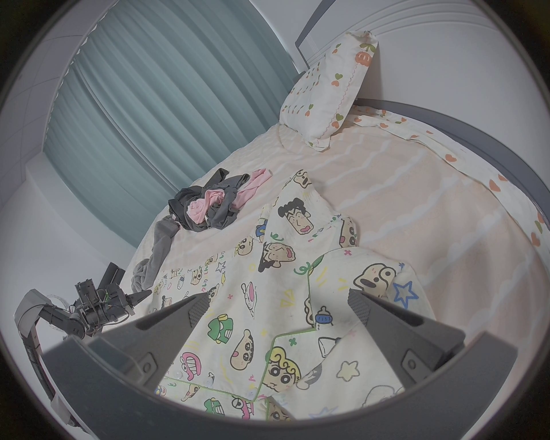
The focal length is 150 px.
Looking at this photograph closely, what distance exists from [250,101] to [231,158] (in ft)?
2.07

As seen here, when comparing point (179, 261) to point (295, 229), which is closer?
point (295, 229)

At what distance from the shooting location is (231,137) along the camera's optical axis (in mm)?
1237

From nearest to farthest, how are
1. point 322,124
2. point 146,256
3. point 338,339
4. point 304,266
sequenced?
point 338,339, point 304,266, point 322,124, point 146,256

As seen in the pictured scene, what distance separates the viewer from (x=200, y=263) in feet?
1.06

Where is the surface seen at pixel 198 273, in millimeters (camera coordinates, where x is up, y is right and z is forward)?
(-117, -168, 295)

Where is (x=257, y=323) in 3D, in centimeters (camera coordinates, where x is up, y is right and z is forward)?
(-12.1, -2.0, 15.3)

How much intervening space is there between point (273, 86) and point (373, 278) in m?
1.52

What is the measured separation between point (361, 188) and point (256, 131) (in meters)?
1.31

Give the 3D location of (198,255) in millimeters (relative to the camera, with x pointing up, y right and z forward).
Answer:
(-90, -196, 351)

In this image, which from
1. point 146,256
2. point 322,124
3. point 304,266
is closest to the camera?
point 304,266

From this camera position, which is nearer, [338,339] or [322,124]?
[338,339]

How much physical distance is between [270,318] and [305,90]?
79.1 cm

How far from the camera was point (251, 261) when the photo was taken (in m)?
0.23

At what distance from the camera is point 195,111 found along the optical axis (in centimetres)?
101.6

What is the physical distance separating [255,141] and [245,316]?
0.97 metres

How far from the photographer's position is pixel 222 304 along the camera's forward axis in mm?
213

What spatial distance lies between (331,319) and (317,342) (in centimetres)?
2.7

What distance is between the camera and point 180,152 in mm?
1233

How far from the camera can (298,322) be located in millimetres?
143

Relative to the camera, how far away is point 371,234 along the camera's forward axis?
0.17 metres

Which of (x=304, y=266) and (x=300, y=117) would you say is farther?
(x=300, y=117)

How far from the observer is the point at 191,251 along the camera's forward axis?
1.290ft
